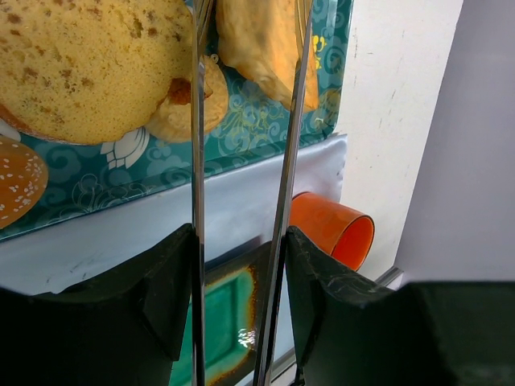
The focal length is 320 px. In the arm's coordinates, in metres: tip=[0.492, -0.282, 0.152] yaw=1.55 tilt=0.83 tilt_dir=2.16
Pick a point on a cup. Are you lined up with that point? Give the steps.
Cup: at (340, 229)
Spot straight below the gripper: (130, 163)
Gap right in the picture ~ 0.175 m
Gap up in the picture ~ -0.093 m
Picture right, in the arm's axes = (cos(yaw), sin(yaw)) = (cos(1.55), sin(1.55)) = (0.021, 1.000)
Picture up, in the arm's axes = (-sin(yaw), cos(yaw)) = (-1.000, 0.021)
Move = gap right * picture right + gap up * picture up = 0.175 * (0.021, 1.000) + (-0.093) * (-1.000, 0.021) = (0.097, 0.173) m
Goal = tip + move = (0.492, -0.282) + (0.097, 0.173) = (0.589, -0.109) m
Distance to move = sqrt(0.097**2 + 0.173**2) = 0.198 m
Lined up (within 0.02 m)? 0.198 >= 0.02, so no
